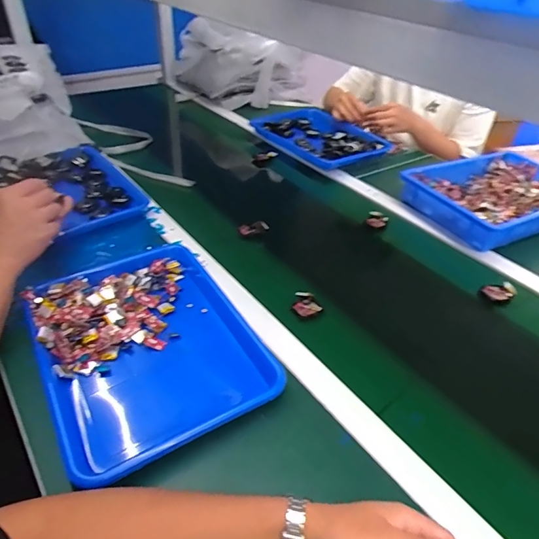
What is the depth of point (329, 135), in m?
1.083
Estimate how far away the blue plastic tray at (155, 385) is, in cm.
55.6
